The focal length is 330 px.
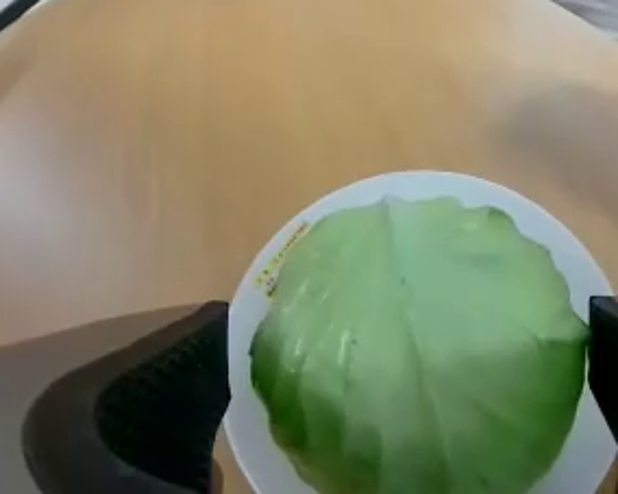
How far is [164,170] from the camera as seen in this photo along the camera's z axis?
18.2cm

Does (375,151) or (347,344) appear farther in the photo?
(375,151)

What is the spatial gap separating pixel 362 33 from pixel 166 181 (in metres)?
0.162

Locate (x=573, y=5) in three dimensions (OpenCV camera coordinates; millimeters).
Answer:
(1624, -1477, 1228)

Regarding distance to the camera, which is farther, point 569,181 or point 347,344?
point 569,181

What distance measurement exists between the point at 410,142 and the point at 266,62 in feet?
0.391

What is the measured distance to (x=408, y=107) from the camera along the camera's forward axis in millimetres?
167

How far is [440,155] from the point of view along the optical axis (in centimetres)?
15.1

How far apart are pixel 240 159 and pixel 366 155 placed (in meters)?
0.066

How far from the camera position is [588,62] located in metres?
0.153

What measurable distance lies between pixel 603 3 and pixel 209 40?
8.672ft

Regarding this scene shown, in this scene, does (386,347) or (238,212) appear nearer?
(386,347)

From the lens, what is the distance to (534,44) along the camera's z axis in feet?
0.553

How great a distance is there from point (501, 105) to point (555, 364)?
147mm

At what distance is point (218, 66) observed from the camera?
21.2cm

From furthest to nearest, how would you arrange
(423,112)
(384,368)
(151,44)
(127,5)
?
(127,5) → (151,44) → (423,112) → (384,368)

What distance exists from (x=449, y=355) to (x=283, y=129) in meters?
0.141

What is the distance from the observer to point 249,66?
8.12 inches

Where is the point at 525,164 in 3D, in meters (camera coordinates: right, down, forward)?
(0.108, -0.037, 0.138)

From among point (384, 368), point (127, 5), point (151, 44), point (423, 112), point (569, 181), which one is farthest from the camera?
point (127, 5)

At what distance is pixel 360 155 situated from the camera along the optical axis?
16.0 centimetres

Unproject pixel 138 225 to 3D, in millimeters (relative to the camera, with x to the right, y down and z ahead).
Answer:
(-87, -7, 172)

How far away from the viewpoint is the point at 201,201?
16.9 cm
